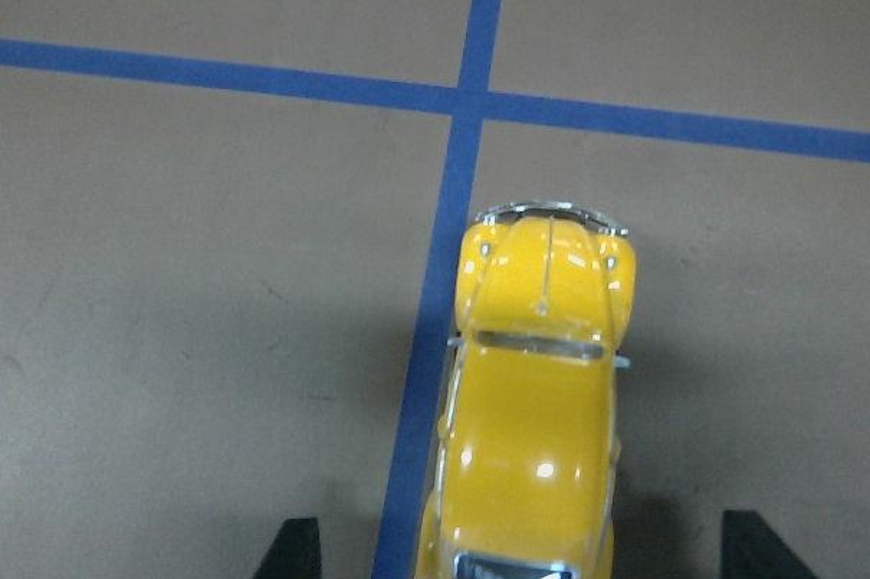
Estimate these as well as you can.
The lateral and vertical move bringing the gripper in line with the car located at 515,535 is 0.2 cm to the left and 1.1 cm up.
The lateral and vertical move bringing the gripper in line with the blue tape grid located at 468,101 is 1.2 cm to the left and 11.4 cm up.
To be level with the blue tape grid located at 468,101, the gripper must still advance 7.2 cm.
